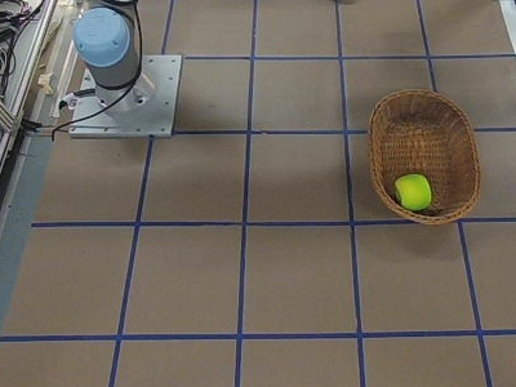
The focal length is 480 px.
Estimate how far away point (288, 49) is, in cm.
131.5
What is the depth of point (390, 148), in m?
1.14
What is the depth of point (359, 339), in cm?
94.0
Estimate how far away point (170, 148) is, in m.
1.16
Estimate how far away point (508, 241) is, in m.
1.03
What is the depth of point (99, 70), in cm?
106.3
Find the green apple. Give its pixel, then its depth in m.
(413, 191), 0.998 m
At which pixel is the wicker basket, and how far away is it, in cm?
(423, 143), 114.1 cm
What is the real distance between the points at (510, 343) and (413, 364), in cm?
19.6
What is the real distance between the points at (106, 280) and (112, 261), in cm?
4.3
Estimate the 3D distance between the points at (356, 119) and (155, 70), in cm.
54.4
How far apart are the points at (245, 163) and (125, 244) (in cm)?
32.4
